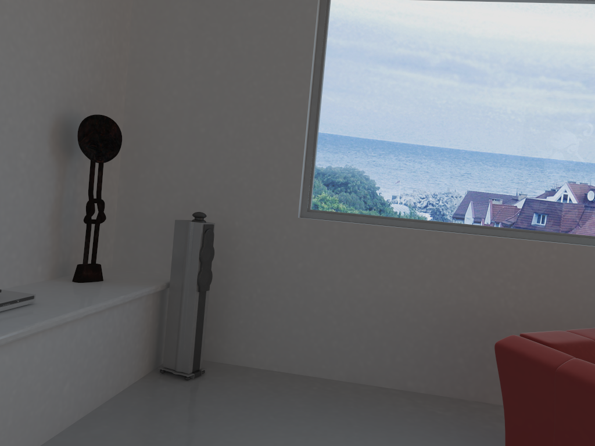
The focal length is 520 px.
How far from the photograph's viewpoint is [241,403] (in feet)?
10.8

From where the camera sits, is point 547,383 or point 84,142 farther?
point 84,142

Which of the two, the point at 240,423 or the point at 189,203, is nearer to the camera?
the point at 240,423

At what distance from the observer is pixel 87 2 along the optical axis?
3550mm

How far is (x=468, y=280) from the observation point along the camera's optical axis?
12.2 feet

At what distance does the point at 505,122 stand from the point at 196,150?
2.34 metres

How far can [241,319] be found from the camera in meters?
4.03

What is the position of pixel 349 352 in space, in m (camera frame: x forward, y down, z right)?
(3.89, 0.98, 0.39)

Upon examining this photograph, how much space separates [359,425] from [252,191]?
1.86m

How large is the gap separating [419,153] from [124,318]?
7.86ft

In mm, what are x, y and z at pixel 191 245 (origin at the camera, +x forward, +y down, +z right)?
(3612, 161, -743)

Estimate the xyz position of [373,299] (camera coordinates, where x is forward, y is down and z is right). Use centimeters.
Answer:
(385, 57, 57)

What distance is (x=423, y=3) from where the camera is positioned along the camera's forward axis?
3.86 metres

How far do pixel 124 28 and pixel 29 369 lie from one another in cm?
276

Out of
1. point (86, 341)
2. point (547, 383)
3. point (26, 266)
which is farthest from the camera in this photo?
point (26, 266)

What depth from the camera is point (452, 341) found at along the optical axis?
3.75 metres

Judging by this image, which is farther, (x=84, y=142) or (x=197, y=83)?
(x=197, y=83)

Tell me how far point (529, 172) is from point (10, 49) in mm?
3469

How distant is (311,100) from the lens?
3996mm

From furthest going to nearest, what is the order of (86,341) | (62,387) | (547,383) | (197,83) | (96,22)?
1. (197,83)
2. (96,22)
3. (86,341)
4. (62,387)
5. (547,383)

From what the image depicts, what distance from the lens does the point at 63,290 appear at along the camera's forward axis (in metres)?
3.13

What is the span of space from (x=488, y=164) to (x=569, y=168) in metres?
0.55

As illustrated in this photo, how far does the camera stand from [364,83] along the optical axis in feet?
13.0
